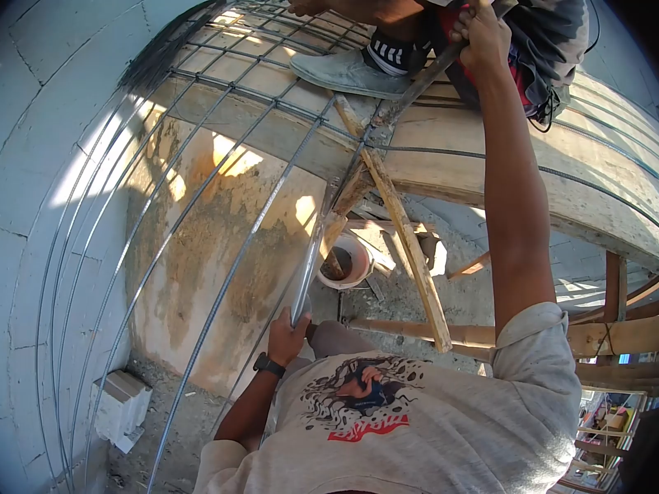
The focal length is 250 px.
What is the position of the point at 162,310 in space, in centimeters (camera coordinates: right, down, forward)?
(-70.9, 27.4, 88.8)

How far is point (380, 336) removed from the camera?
1469 millimetres

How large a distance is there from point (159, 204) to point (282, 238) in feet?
1.45

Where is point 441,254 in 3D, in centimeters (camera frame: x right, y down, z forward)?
(70.3, 4.6, 147.8)

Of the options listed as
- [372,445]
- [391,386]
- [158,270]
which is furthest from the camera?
[158,270]

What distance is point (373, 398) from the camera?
11.89 inches

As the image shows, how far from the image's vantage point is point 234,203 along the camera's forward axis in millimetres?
689

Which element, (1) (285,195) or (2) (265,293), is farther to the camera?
(2) (265,293)

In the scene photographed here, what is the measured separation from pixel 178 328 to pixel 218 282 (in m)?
0.41

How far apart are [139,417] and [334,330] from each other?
1.31 metres

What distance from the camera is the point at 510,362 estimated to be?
19.0 centimetres

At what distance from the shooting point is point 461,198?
1.492ft

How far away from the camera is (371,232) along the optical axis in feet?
5.30

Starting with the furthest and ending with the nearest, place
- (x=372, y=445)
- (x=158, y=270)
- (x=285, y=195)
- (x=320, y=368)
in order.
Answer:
(x=158, y=270)
(x=285, y=195)
(x=320, y=368)
(x=372, y=445)

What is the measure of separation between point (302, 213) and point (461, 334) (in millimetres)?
573

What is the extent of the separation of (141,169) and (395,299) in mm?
1511

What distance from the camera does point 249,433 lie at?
375 mm

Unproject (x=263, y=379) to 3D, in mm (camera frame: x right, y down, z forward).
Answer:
(-126, 262, 437)

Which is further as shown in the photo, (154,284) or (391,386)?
(154,284)

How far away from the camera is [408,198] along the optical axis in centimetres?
169.5

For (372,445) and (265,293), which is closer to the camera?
(372,445)

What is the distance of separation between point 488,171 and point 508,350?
8.72 inches

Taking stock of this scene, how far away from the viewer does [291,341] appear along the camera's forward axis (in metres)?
0.50
